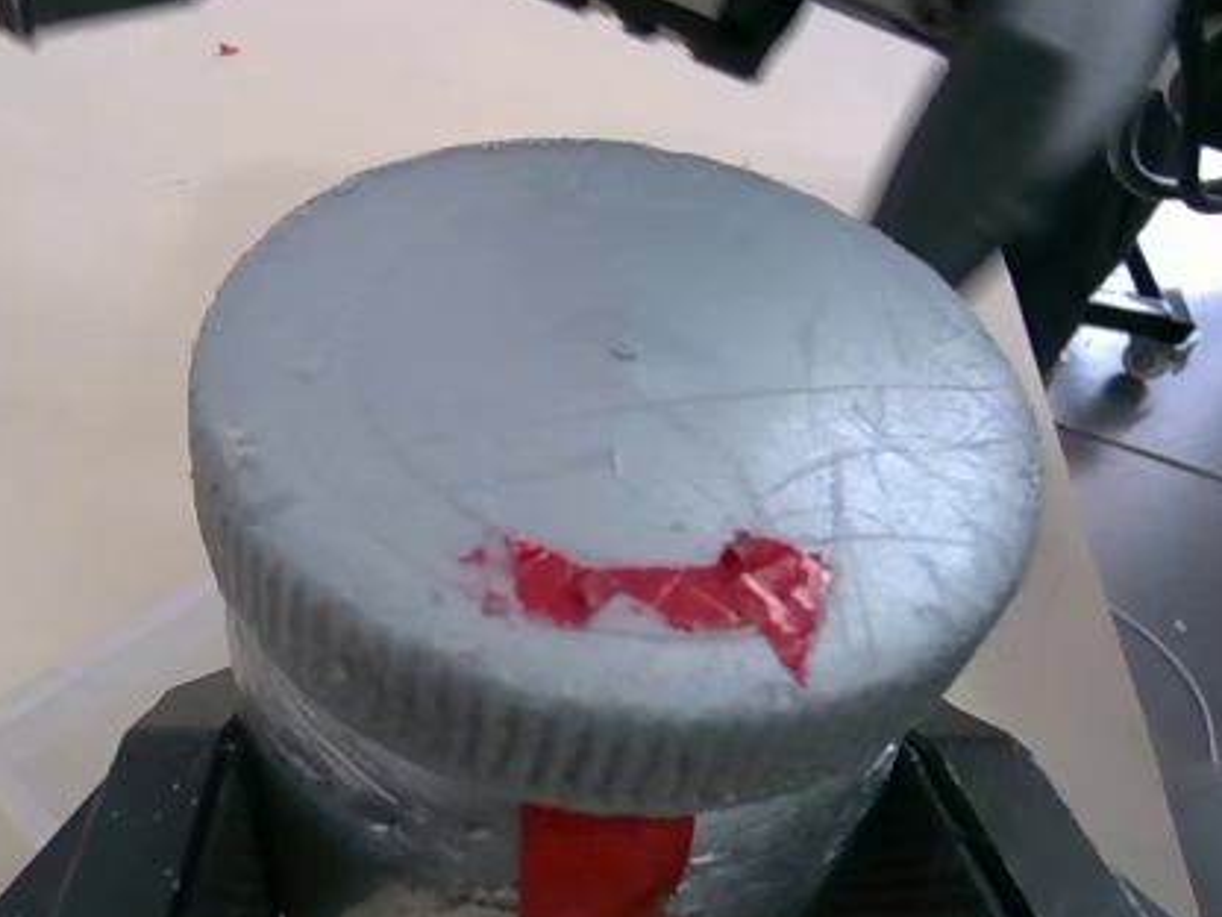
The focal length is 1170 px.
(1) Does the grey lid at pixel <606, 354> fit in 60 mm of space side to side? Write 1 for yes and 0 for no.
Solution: 1
